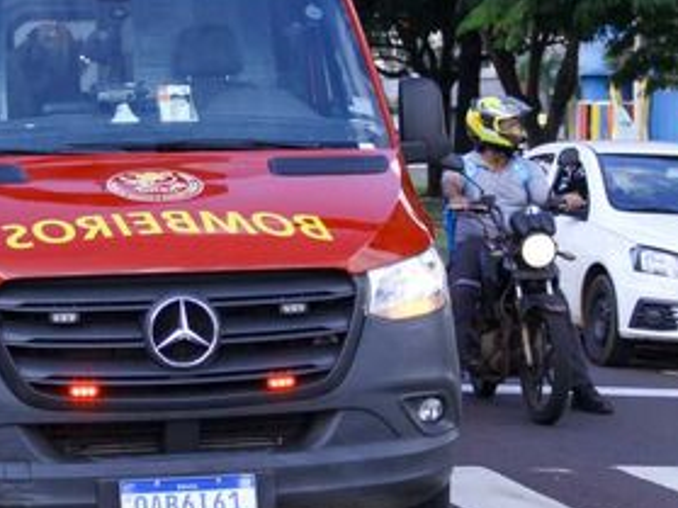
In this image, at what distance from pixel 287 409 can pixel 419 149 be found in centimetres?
164

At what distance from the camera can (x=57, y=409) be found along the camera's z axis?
6073 millimetres

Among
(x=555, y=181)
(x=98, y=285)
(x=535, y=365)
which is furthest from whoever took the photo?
(x=555, y=181)

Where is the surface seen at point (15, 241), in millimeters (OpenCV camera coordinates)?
(-1057, -39, 6115)

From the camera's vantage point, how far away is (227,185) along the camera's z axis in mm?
6615

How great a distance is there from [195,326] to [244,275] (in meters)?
0.24

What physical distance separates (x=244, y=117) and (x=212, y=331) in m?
1.29

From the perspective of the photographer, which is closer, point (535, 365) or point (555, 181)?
point (535, 365)

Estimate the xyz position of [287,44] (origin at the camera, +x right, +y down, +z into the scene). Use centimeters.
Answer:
(-20, -83, 744)

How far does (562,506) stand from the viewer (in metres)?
8.68

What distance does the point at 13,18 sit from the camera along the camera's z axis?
7.19 m

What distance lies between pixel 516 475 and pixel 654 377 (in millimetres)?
4262

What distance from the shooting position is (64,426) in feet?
20.2

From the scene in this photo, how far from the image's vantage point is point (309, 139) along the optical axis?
7.19 metres

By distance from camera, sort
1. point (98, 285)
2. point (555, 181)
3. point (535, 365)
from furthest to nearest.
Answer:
point (555, 181)
point (535, 365)
point (98, 285)

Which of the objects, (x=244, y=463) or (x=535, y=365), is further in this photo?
(x=535, y=365)

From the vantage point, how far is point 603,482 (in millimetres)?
9337

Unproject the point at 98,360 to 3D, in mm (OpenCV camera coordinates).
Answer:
(-782, 349, 6107)

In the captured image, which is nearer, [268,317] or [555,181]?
[268,317]

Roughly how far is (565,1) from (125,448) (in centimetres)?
2031

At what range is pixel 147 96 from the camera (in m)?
7.16

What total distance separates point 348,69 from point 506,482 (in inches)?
105

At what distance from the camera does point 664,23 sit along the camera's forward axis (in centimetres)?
2761
